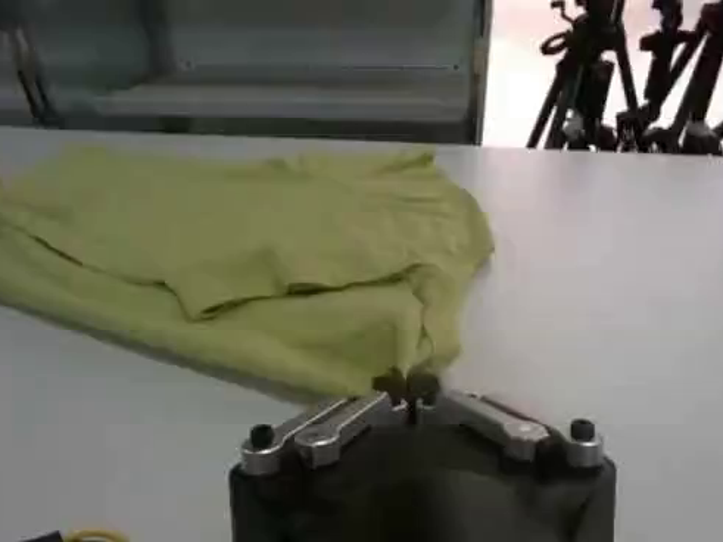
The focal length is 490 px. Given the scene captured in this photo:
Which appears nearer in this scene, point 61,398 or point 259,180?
point 61,398

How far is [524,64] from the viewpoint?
1294mm

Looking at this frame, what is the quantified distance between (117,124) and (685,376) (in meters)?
1.424

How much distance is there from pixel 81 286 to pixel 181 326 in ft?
0.332

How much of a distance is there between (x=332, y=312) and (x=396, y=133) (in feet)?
3.906

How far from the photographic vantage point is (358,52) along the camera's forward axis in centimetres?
135.1

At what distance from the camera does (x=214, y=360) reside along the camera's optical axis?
0.271m

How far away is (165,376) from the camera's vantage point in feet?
0.871

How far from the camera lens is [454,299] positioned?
30.5cm

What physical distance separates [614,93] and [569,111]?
233 mm

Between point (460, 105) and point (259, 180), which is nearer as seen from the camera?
point (259, 180)

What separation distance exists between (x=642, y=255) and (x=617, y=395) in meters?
0.155

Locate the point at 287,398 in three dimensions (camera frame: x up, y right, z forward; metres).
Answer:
(-0.064, -0.037, 0.247)

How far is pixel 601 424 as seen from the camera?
0.218m

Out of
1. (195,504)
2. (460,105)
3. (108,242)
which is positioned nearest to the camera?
(195,504)

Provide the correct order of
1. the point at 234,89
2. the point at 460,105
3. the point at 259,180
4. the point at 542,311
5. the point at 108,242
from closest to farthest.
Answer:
the point at 542,311 < the point at 108,242 < the point at 259,180 < the point at 460,105 < the point at 234,89

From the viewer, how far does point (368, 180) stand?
497 millimetres

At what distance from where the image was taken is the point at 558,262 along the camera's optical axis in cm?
34.2

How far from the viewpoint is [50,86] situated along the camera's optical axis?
1.135m

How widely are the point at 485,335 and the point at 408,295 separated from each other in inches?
2.23

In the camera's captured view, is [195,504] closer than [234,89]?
Yes

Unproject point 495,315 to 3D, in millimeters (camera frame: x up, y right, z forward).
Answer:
(-27, 82, 293)

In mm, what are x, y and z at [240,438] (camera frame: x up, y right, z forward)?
(-77, -55, 227)
